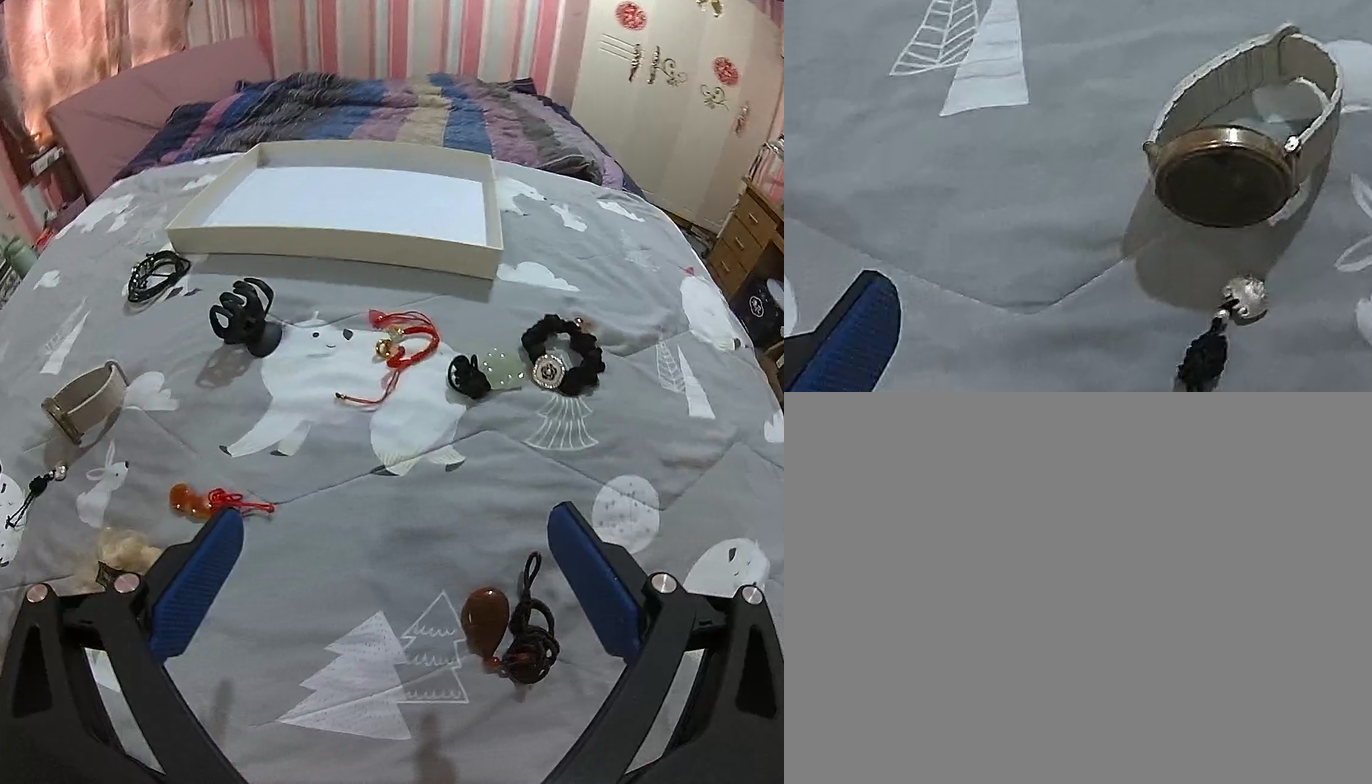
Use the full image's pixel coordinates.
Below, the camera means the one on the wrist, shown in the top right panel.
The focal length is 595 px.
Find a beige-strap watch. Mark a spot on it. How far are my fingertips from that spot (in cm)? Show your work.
Where the fingertips would meet: pixel (1137, 265), depth ≈ 13.1 cm
Beige-strap watch: pixel (1240, 138), depth ≈ 17.3 cm
Ahead = object depth - fingertip depth = 17.3 - 13.1 = 4.2 cm
Right of the fingertips ≈ 3.0 cm
Down from the fingertips ≈ -2.7 cm
Distance = sqrt(ahead^2 + right^2 + down^2) = sqrt(4.2^2 + 3.0^2 + (-2.7)^2) = 5.8 cm
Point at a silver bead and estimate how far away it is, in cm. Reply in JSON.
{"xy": [1245, 300], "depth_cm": 18.2}
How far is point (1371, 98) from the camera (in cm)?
22.4
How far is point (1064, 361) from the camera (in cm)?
17.4
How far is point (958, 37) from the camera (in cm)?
24.8
